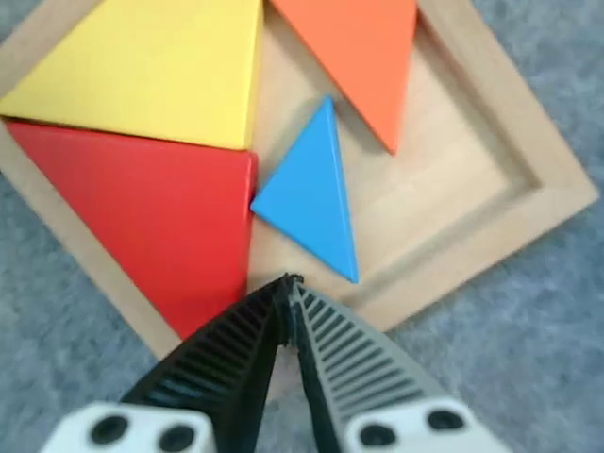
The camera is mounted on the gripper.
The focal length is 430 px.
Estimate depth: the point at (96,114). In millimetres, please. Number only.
113
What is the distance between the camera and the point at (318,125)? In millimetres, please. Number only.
108
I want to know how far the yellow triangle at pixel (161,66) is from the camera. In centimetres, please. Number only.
10.8
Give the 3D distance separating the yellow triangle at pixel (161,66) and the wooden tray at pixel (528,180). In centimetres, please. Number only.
9.6
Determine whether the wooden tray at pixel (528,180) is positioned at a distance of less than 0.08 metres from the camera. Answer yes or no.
No
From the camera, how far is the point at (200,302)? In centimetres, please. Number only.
11.9
